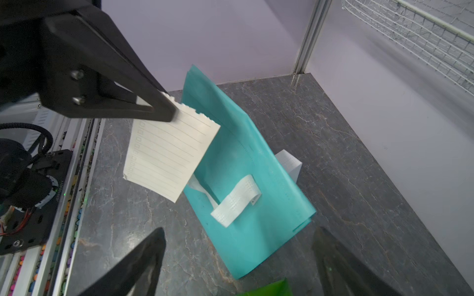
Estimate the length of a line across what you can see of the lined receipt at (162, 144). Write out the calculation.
Actual span ≈ 7.3 cm
Opposite edges: (132, 127), (197, 165)
Span in pixels = √((197 − 132)² + (165 − 127)²) = 75 px
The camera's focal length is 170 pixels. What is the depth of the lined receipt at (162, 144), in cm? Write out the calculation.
Distance from the camera = focal length × actual span ÷ span in pixels = 170 × 7.3 ÷ 75 = 16.5 cm
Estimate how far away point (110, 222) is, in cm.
33.8
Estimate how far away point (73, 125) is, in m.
0.453
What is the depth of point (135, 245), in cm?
31.9
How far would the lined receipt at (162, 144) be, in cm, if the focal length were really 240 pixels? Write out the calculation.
Distance from the camera = focal length × actual span ÷ span in pixels = 240 × 7.3 ÷ 75 = 23.4 cm
